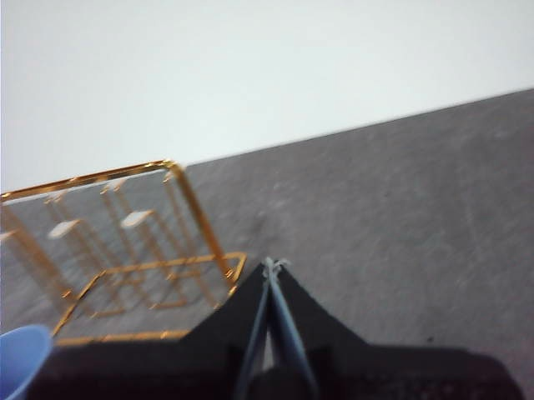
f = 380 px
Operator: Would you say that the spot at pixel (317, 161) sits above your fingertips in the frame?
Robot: Yes.
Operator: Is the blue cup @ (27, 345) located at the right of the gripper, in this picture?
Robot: no
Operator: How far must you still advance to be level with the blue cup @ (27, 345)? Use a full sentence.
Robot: Measured along the approach axis, the fingertips are short of the blue cup @ (27, 345) by 0.13 meters.
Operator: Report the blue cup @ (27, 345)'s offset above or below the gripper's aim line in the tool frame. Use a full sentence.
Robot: The TCP, moving up or down in gripper coordinates to center on the blue cup @ (27, 345), needs to go 0.15 meters down.
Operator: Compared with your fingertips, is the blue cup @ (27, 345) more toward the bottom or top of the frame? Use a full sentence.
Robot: The blue cup @ (27, 345) is nearer the bottom of the frame than the fingertips.
